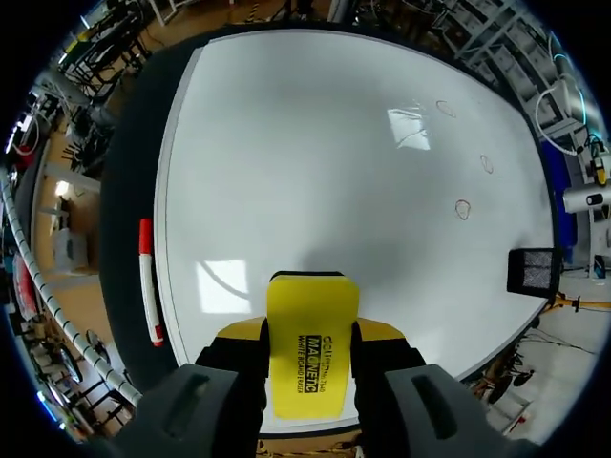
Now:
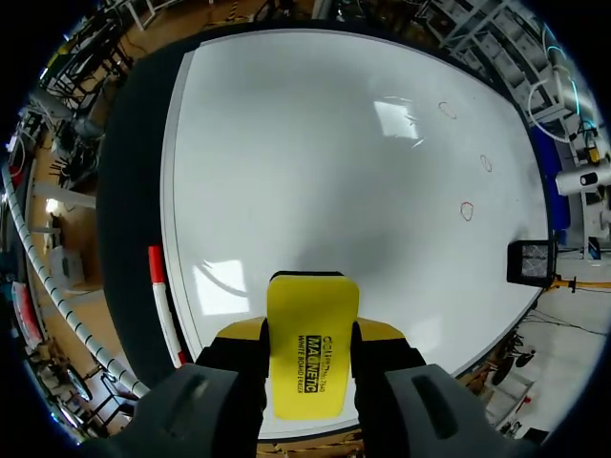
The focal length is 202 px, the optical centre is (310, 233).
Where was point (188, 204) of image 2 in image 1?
[182, 197]
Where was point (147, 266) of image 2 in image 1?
[138, 256]
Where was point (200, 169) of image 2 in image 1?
[197, 163]
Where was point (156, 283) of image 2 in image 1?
[144, 273]
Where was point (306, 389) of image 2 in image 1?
moved
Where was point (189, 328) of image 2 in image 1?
[171, 320]
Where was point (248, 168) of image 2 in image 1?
[244, 165]
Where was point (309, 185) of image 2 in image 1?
[305, 185]
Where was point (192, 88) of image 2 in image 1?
[198, 84]
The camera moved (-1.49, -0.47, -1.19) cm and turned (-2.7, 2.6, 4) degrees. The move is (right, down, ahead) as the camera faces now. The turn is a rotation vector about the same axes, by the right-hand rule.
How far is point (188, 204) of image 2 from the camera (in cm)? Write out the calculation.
In image 1: (182, 197)
Lens distortion: too large to triangulate
Estimated depth ≈ 16.6 cm
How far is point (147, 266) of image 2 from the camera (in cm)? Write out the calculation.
In image 1: (138, 256)
Lens distortion: too large to triangulate
Estimated depth ≈ 15.8 cm
